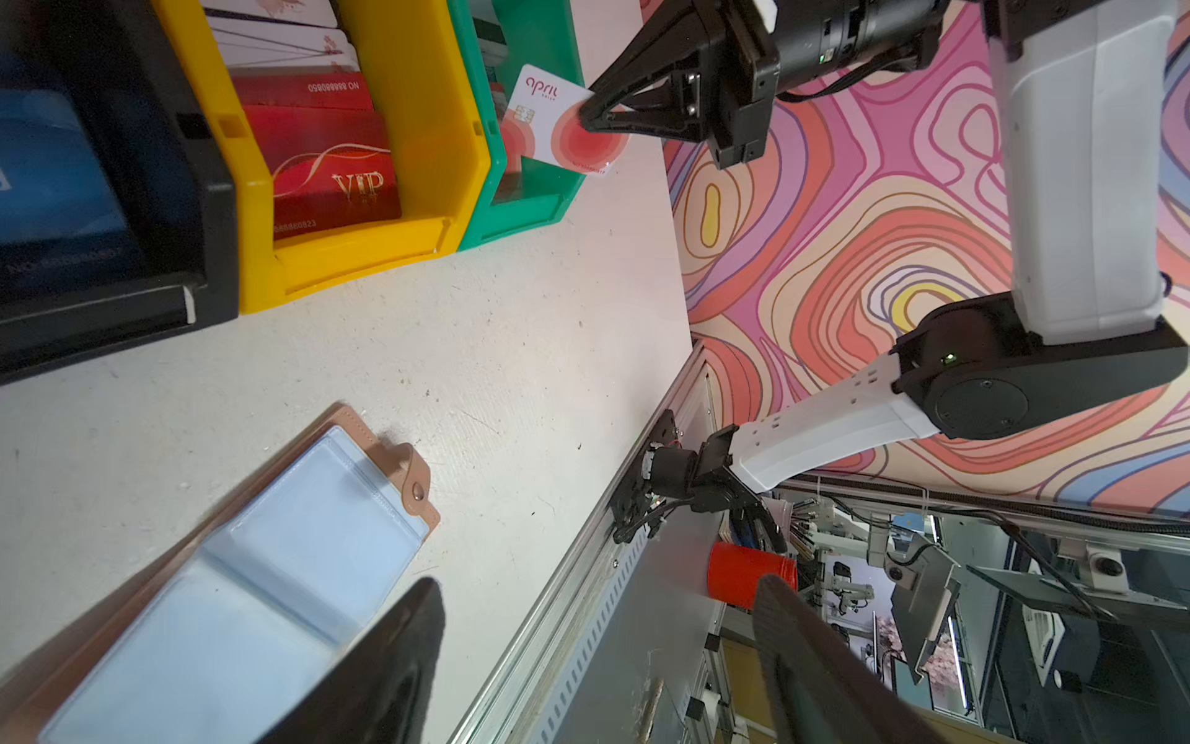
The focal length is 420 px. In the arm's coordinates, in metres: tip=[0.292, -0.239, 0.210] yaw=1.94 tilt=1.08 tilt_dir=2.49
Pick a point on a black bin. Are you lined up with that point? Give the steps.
Black bin: at (129, 309)
Where the gripper would land, going straight down: (237, 485)
Gap right in the image ≈ -0.044 m
Gap up in the image ≈ 0.070 m
Image right, in the arm's axes = (cos(yaw), sin(yaw)) = (cos(1.94), sin(1.94)) = (-0.361, 0.933)
Image up, in the arm's axes = (-sin(yaw), cos(yaw)) = (-0.933, -0.361)
Move = gap right * image right + gap up * image up = -0.044 * (-0.361, 0.933) + 0.070 * (-0.933, -0.361) = (-0.049, -0.066) m
New position = tip + move = (0.292, -0.239) + (-0.049, -0.066) = (0.243, -0.305) m
Length of the move = sqrt((-0.049)^2 + (-0.066)^2) = 0.082 m
Lined up (within 0.02 m)? 0.082 >= 0.02, so no
